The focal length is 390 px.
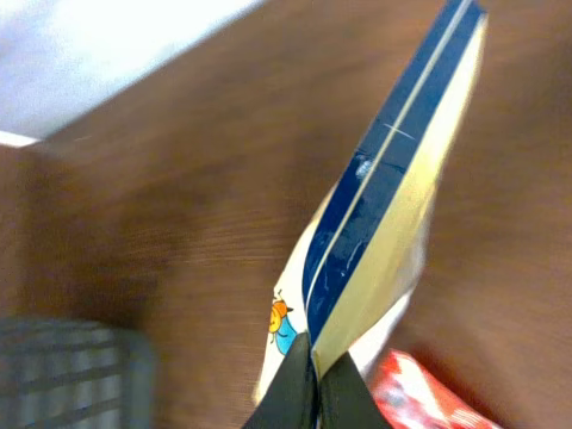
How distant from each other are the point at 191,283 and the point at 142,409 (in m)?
0.14

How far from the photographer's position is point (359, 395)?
2.53 inches

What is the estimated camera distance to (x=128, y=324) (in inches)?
18.66

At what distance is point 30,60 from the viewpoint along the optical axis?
49.6 centimetres

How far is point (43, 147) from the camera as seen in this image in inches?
28.12

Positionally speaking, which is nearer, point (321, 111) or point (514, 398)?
point (514, 398)

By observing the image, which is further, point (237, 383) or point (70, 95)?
point (70, 95)

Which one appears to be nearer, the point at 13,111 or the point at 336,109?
the point at 336,109

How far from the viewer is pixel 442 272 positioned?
24.2cm

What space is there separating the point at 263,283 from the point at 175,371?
0.15 meters

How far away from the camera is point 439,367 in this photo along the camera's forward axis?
0.24m

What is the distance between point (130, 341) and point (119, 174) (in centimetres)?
21.8

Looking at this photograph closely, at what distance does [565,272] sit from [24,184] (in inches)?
33.29

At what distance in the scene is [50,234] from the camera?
2.128 feet

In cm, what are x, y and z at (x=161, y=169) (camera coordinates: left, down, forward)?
(14.3, -5.2, 46.6)

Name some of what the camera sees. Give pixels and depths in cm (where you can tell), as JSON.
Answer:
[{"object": "pouch", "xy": [381, 240]}, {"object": "red bag", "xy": [427, 399], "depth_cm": 23.3}]

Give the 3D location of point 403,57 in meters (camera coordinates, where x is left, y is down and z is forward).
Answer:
(-0.087, -0.115, 0.277)

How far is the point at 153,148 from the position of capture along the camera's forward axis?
484 mm
